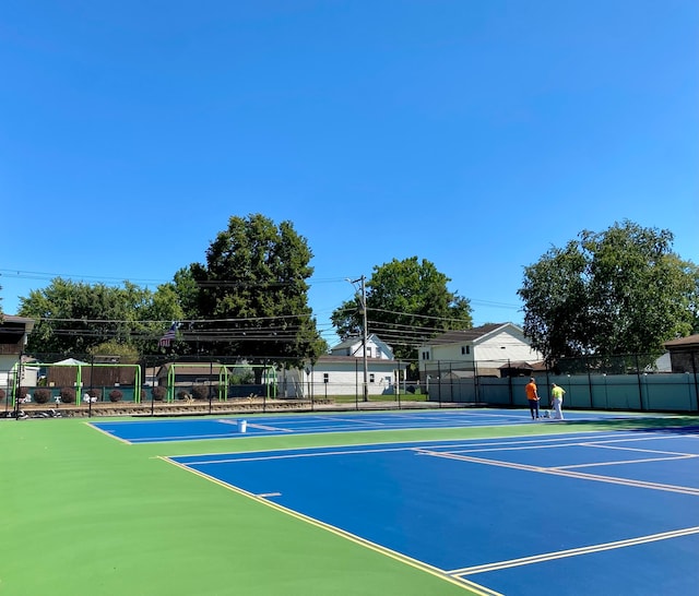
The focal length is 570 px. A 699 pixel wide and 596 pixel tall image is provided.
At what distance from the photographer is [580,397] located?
1364 inches

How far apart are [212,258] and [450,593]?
48.9m

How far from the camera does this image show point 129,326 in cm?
6956

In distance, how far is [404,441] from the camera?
1659 centimetres

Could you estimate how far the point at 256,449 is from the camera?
49.3ft

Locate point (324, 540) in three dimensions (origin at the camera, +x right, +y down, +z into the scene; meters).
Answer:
(-0.26, 2.58, 6.06)

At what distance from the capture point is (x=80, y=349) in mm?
68125

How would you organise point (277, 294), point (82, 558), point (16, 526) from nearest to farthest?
point (82, 558) → point (16, 526) → point (277, 294)

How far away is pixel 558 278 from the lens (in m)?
43.8

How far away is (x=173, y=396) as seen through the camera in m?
35.4

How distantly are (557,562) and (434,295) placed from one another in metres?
74.5

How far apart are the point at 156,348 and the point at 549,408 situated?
53321 millimetres

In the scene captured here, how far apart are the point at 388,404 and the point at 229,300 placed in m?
15.8

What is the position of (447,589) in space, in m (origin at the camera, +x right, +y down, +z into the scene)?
(0.78, 2.33, 4.57)

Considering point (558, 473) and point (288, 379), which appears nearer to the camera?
point (558, 473)

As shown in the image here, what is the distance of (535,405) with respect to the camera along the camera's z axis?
25.0 metres

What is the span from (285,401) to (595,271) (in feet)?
79.7

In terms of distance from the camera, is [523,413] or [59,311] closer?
[523,413]

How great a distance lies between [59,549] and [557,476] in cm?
802

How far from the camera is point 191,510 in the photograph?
7652mm

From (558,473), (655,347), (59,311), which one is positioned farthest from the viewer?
(59,311)

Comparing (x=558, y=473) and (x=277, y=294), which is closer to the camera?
(x=558, y=473)

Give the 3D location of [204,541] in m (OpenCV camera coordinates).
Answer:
(-1.54, 2.59, 6.07)
